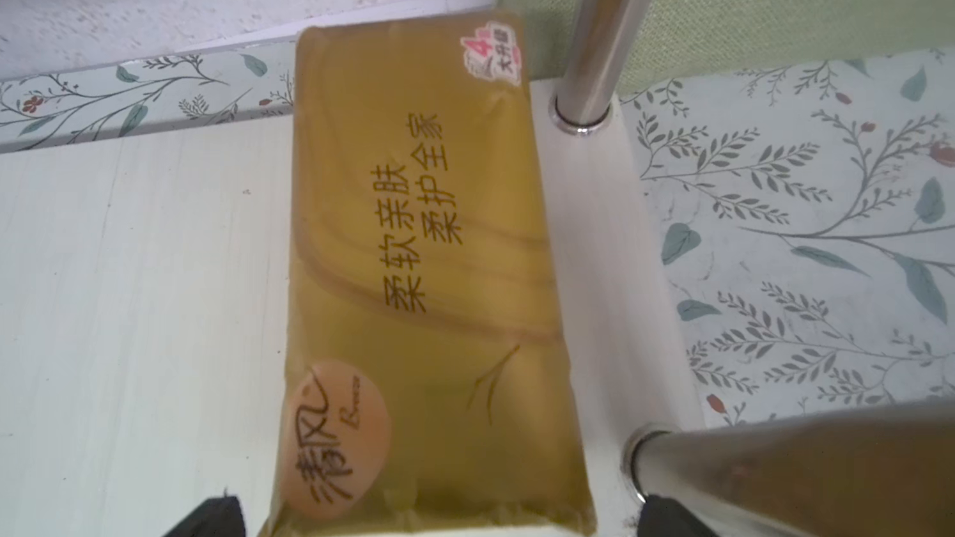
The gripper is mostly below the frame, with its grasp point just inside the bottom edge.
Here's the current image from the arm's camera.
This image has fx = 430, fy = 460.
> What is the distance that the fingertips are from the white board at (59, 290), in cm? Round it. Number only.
22
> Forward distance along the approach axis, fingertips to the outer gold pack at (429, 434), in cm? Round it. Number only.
1
